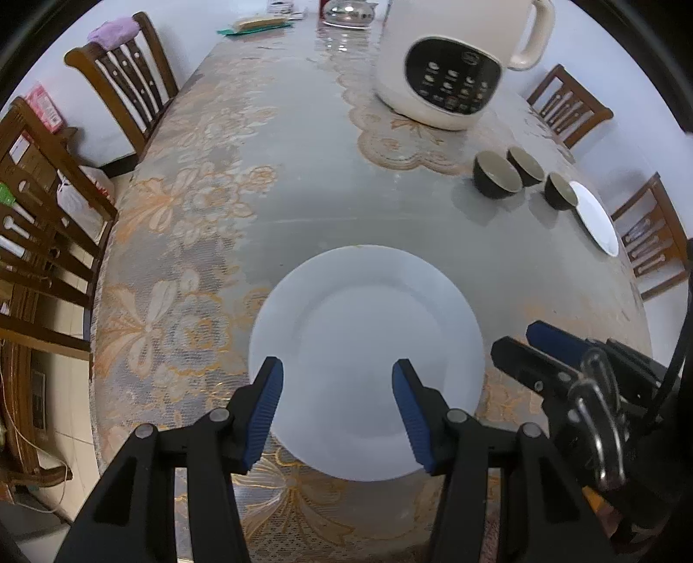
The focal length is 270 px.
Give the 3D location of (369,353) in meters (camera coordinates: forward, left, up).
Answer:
(0.162, -0.021, -0.036)

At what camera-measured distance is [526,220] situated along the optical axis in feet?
0.788

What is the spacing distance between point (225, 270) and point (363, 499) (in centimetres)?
19.0

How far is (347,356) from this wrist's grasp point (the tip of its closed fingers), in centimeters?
3.0

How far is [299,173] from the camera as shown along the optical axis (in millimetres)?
223

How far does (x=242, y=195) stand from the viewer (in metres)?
0.209

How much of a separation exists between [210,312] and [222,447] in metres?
0.125

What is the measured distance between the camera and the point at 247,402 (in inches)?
3.31

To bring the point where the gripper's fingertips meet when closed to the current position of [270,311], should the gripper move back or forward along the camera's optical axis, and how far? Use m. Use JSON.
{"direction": "forward", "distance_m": 0.025}

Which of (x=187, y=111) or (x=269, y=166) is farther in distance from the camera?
(x=187, y=111)

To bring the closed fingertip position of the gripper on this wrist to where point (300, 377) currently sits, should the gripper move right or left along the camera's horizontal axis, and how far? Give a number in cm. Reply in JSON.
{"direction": "left", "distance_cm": 2.0}

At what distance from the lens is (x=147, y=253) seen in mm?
183

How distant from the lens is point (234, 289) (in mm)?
180

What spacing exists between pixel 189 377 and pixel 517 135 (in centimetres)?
57.1

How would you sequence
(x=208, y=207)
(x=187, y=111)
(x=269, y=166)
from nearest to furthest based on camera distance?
(x=208, y=207)
(x=269, y=166)
(x=187, y=111)

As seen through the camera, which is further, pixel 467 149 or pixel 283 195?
pixel 467 149

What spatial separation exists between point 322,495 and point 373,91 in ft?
1.521

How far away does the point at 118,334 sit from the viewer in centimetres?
15.7

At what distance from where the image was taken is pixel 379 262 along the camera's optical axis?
177mm

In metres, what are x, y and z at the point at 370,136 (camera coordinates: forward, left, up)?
(0.254, -0.039, 0.176)

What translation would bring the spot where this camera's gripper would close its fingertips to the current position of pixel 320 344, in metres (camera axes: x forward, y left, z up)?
(0.029, 0.009, 0.005)

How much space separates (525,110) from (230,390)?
783mm

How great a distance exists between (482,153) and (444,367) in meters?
0.229

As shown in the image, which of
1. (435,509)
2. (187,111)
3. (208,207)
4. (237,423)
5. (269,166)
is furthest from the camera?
(187,111)

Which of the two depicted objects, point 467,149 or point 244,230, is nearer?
point 244,230

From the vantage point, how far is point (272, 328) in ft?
0.503

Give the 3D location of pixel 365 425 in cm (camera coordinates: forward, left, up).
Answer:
(14.1, -1.8, -7.6)
